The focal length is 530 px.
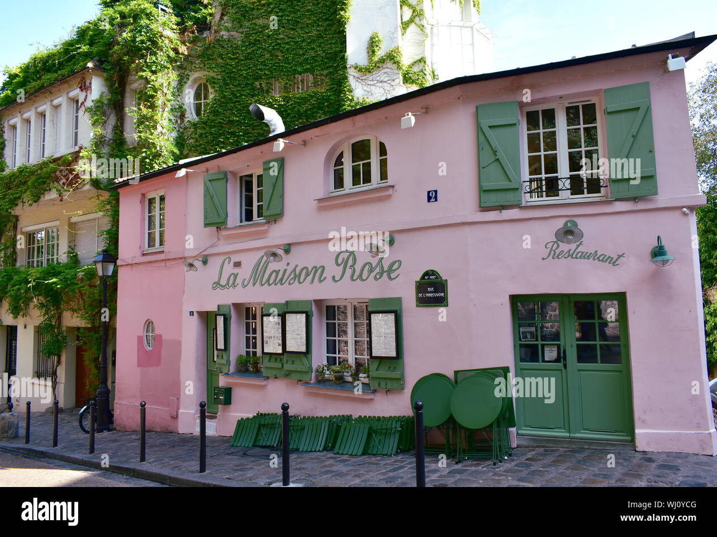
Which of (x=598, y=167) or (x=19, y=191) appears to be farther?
(x=19, y=191)

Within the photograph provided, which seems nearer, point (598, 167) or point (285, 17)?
point (598, 167)

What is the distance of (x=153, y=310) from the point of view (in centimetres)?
1225

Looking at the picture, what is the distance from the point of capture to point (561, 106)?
7.58 m

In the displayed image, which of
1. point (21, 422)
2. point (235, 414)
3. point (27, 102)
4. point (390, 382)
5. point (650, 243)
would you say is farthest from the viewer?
point (27, 102)

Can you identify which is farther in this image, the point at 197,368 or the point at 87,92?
the point at 87,92

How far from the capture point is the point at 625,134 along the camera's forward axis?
23.2 ft

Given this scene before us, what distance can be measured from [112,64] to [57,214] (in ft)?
16.9

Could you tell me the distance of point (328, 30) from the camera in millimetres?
14462

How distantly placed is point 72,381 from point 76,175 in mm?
6258

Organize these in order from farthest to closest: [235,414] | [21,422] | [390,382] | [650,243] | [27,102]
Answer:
1. [27,102]
2. [21,422]
3. [235,414]
4. [390,382]
5. [650,243]

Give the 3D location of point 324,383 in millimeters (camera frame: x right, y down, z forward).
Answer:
(-578, 1970, 9047)

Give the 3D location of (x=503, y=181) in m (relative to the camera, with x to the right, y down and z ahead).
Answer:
(2.04, -1.23, 7.46)

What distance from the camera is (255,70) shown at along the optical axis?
14.8 m

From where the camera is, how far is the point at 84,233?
16129 millimetres

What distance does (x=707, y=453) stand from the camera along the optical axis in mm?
6580

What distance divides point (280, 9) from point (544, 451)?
13.3 m

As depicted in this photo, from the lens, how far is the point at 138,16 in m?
14.8

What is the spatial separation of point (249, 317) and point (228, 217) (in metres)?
2.11

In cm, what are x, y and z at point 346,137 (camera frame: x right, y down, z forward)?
(-20, -227, 912)

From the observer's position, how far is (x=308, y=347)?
30.3 feet

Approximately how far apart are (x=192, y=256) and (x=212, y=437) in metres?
3.80

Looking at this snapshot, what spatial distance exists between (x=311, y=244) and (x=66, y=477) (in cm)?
526
